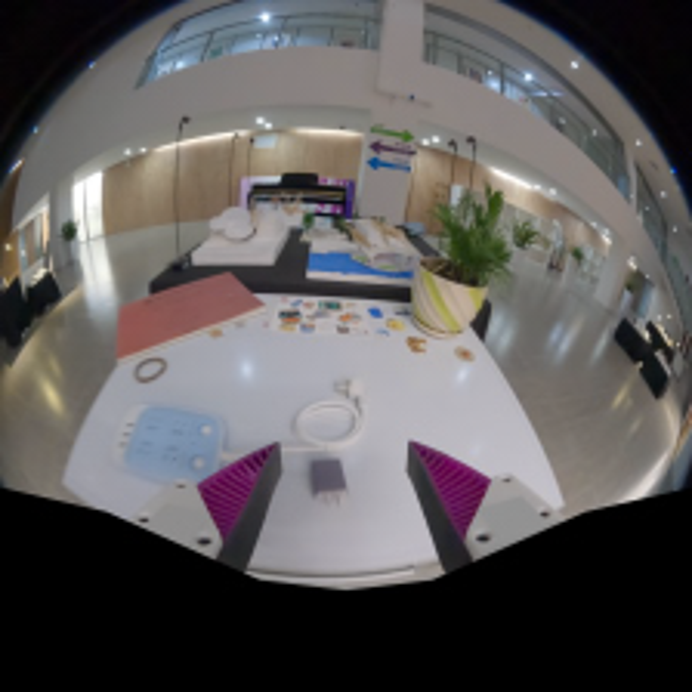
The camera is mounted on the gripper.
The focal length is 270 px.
depth reading for the spot at (196, 186): 4.25 m.
true distance the spot at (427, 347) to the spot at (196, 186): 5.95 m.
depth to the spot at (535, 387): 1.77 m.
depth at the spot at (214, 248): 0.90 m.
the spot at (427, 347) camera range: 0.58 m.
the spot at (461, 165) observed depth: 4.33 m.
lens-to-spot at (329, 409) distance: 0.41 m.
the spot at (310, 159) depth (from camera): 4.35 m.
